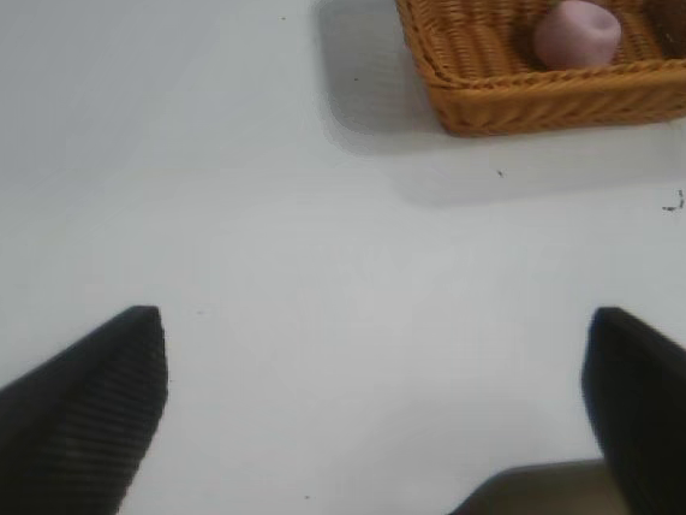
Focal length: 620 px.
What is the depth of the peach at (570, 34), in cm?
44.8
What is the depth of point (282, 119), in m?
0.45
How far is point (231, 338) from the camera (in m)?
0.35
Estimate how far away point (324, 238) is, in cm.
38.8
